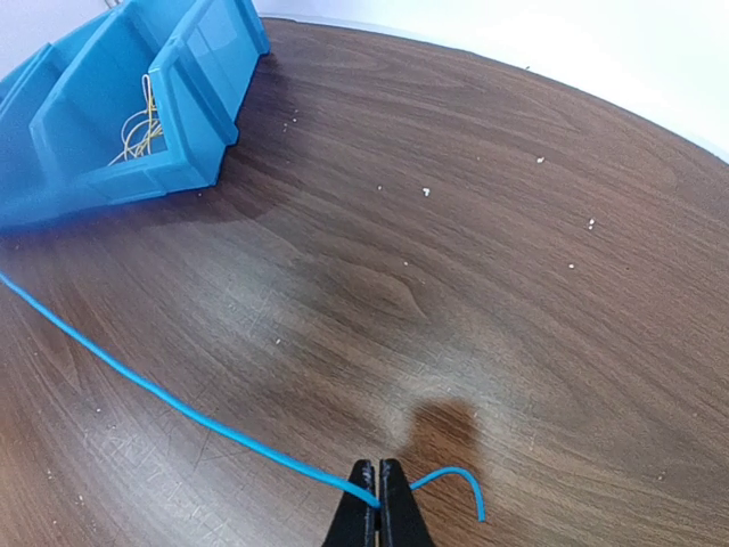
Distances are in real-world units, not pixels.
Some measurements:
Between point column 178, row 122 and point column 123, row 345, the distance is 0.168 metres.
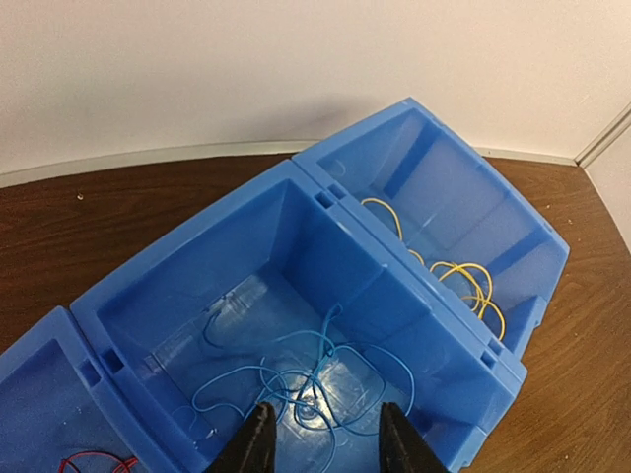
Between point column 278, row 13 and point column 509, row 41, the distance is 0.281 metres.
